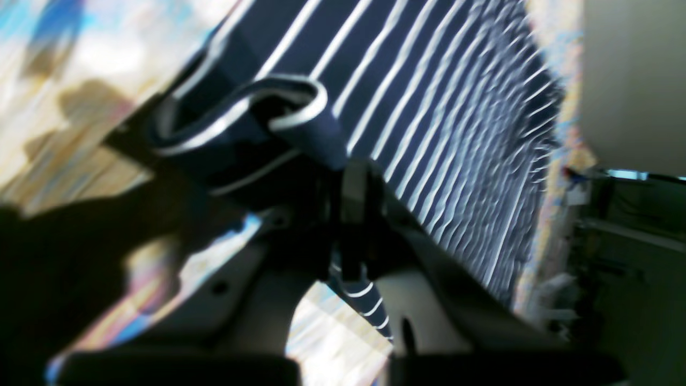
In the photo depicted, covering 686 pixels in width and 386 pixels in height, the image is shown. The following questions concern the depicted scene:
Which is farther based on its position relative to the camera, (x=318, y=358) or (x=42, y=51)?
(x=318, y=358)

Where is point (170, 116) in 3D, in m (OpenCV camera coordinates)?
(-0.078, -0.035, 0.126)

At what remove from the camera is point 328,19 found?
7.10 inches

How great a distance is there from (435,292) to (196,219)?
0.397 feet

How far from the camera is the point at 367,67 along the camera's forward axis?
8.37 inches

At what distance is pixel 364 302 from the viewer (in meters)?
0.243

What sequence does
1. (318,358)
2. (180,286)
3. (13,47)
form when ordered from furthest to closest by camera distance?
(318,358) > (180,286) > (13,47)

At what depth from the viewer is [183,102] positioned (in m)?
0.133

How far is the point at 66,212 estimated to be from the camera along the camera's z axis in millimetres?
111

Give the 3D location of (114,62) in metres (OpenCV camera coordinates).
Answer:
(-0.095, -0.054, 0.117)

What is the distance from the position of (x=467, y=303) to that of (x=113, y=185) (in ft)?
0.454

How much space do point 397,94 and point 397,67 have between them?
0.020 metres

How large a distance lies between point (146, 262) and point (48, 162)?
52 millimetres

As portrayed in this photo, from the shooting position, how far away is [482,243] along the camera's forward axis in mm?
438

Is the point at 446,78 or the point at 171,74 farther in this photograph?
the point at 446,78

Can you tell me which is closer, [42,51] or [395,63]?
[42,51]

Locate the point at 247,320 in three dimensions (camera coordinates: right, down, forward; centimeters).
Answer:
(-2.2, 2.7, 6.2)

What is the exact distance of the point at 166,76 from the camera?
0.129m

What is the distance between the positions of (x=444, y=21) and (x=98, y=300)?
32.2 cm

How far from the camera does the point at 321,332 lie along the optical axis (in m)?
0.216

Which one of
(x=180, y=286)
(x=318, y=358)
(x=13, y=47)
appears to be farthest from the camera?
(x=318, y=358)

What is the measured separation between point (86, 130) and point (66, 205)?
1.18 inches

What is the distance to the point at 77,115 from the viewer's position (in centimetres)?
11.1
